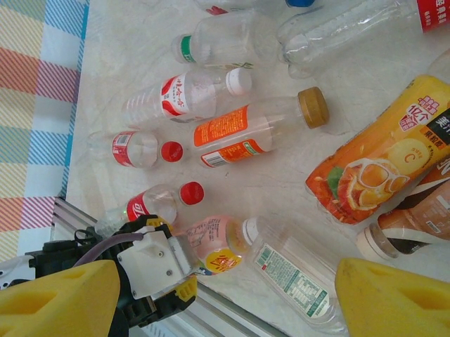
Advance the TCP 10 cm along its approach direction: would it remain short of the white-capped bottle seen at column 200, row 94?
Yes
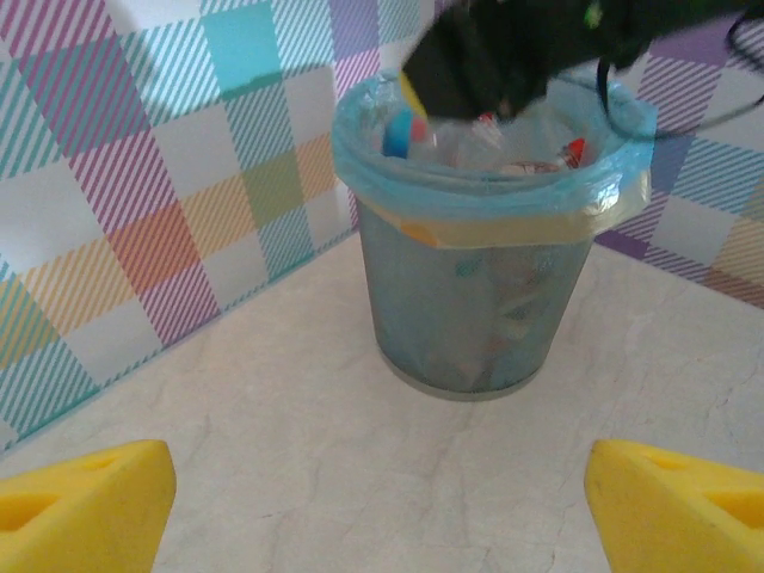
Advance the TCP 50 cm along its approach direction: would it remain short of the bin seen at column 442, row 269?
No
